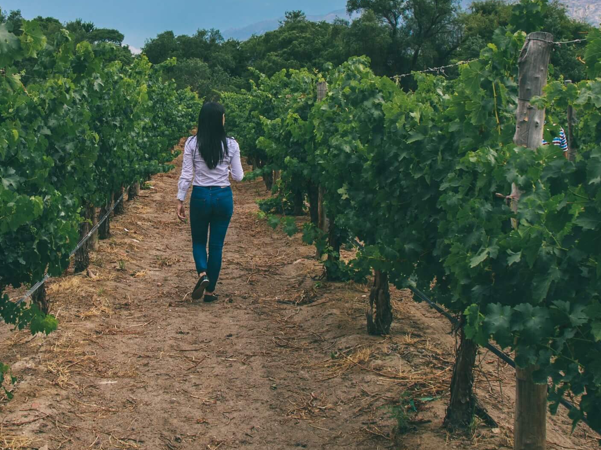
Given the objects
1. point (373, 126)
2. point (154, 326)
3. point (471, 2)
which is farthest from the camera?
point (471, 2)

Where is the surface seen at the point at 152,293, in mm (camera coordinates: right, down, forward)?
(-1835, 843, 9409)

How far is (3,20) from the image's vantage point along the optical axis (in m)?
4.54

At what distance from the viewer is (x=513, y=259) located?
3317 mm

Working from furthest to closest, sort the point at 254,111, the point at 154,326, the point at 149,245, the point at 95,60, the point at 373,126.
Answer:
the point at 254,111 > the point at 149,245 > the point at 95,60 > the point at 154,326 > the point at 373,126

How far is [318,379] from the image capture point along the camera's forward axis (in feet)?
21.5

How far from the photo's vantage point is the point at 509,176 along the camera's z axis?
12.2 ft

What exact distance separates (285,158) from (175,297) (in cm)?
294

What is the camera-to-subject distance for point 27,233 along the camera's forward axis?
5246 millimetres

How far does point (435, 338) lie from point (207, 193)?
276 centimetres

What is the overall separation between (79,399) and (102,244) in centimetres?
616

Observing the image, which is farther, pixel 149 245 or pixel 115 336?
pixel 149 245

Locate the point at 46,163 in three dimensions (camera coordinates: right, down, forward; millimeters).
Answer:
(-2156, -520, 6325)

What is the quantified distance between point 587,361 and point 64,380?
175 inches

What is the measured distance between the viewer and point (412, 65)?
197ft

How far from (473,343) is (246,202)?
1432cm

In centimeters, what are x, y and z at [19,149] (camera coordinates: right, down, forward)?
(-209, -56, 551)

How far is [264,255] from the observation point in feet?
39.0

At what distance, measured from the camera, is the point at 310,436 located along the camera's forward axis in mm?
5520

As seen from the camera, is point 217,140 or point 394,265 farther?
point 217,140

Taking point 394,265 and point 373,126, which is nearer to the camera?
point 394,265

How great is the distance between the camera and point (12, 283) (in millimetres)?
5246

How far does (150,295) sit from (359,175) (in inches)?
137
